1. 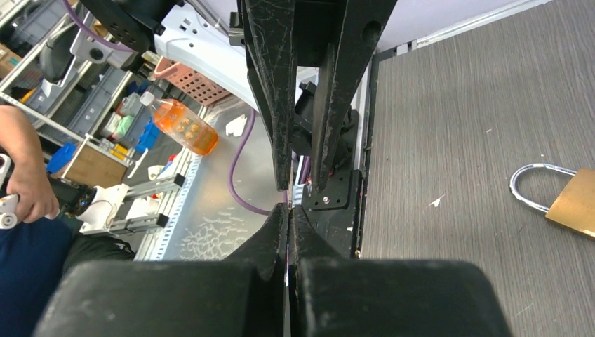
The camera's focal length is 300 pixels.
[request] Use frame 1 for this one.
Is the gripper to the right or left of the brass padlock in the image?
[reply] left
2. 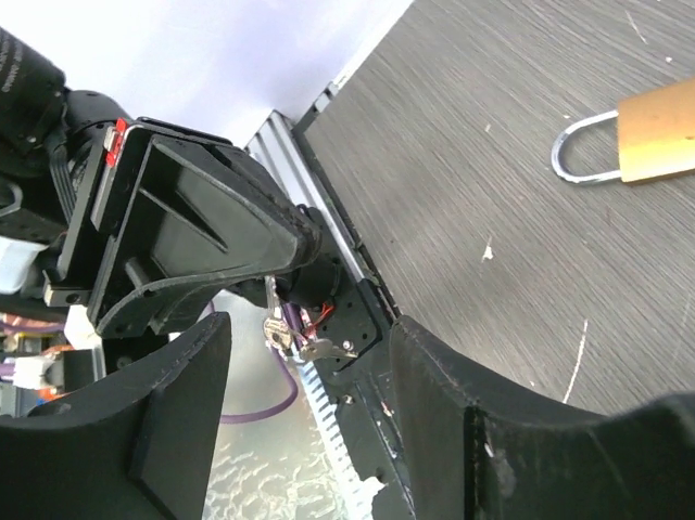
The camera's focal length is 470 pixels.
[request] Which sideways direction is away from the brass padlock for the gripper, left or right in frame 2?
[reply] left
